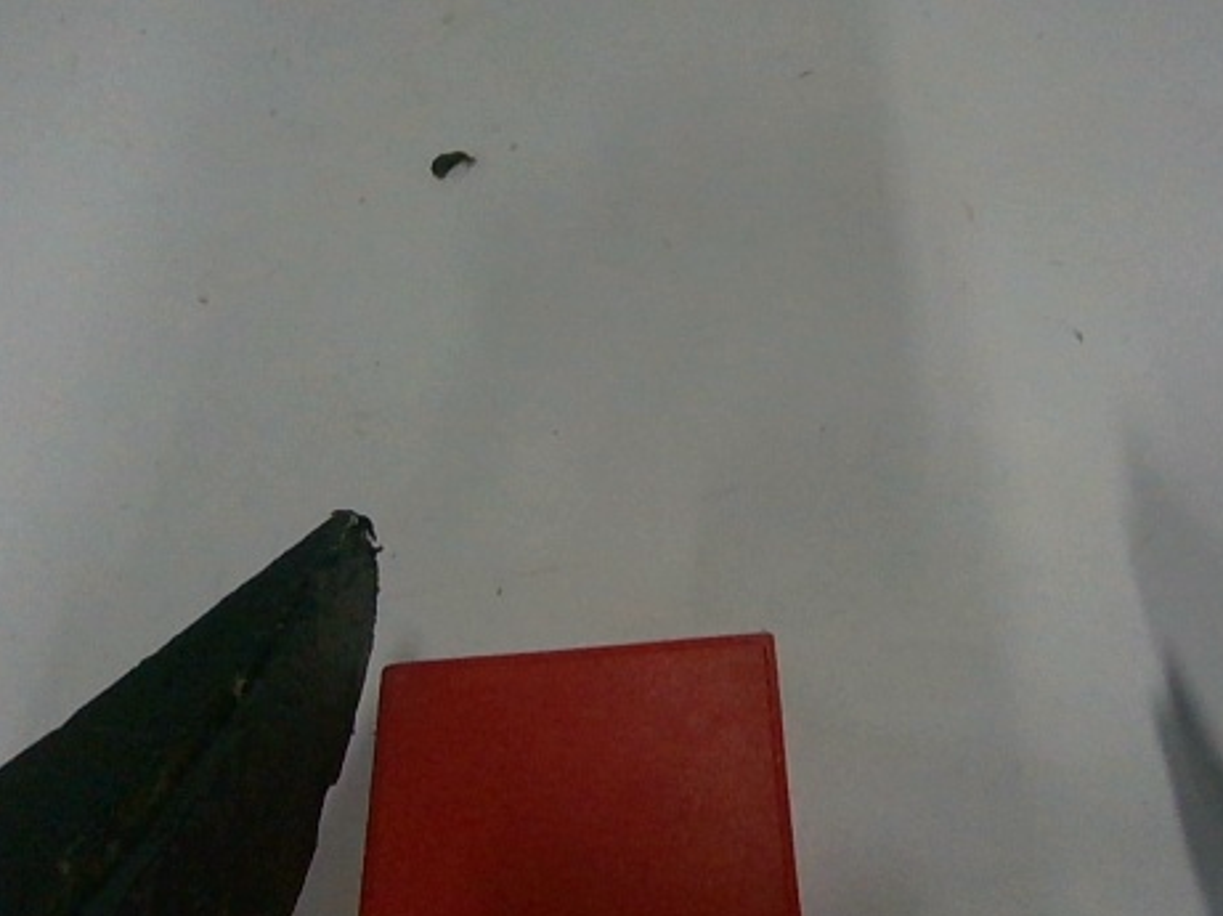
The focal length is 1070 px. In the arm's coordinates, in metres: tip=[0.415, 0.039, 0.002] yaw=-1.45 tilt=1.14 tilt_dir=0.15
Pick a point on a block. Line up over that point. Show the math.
Block: at (579, 787)
Where the gripper would land: (809, 653)
Error right in the picture ~ -0.019 m
Error up in the picture ~ -0.022 m
Picture right, in the arm's axes = (cos(yaw), sin(yaw)) = (cos(-1.45), sin(-1.45)) = (0.121, -0.993)
Picture up, in the arm's axes = (-sin(yaw), cos(yaw)) = (0.993, 0.121)
Move = error right * picture right + error up * picture up = -0.019 * (0.121, -0.993) + (-0.022) * (0.993, 0.121) = (-0.024, 0.016) m
Goal = tip + move = (0.415, 0.039) + (-0.024, 0.016) = (0.391, 0.055) m
Length of the move = sqrt((-0.024)**2 + 0.016**2) = 0.029 m
Lined up before the move (within 0.02 m)? 0.029 >= 0.02, so no
